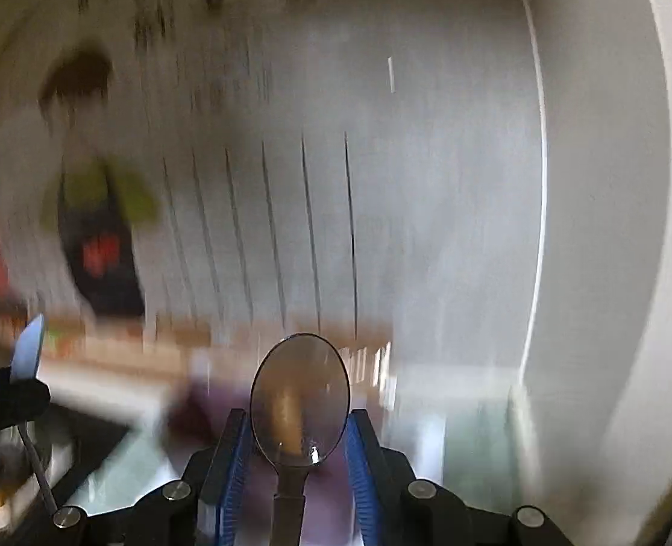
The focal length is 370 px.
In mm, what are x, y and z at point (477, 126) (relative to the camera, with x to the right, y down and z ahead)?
(127, -133, 297)

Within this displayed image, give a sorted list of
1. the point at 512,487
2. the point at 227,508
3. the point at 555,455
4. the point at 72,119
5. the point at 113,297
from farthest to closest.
the point at 113,297
the point at 72,119
the point at 512,487
the point at 555,455
the point at 227,508

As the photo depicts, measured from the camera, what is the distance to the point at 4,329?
607mm

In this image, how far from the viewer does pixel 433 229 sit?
1.119 ft

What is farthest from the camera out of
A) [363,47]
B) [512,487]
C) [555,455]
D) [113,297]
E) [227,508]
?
[113,297]

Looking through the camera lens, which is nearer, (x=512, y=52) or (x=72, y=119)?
(x=512, y=52)

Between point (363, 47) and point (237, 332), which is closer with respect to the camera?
point (363, 47)

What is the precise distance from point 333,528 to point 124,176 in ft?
1.439

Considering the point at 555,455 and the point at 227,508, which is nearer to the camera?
the point at 227,508

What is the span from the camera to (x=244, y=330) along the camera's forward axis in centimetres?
43.2

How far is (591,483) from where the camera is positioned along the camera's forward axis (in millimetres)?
167

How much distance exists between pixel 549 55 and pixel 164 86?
37.6 centimetres

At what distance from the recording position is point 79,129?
37.9 centimetres

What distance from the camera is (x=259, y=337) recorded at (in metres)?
0.431

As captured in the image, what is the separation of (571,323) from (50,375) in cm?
77.7

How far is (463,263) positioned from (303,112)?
8.11 inches

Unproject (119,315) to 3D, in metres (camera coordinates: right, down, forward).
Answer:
(-0.319, 0.055, 0.479)

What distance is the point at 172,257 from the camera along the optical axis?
1.377ft

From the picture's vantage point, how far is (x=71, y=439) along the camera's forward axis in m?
0.358

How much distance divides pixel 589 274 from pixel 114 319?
1.902 feet

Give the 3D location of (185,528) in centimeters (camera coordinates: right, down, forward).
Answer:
(-3.1, 5.3, 6.0)

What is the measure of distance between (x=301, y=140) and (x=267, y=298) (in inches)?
6.97

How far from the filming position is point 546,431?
25.8 centimetres
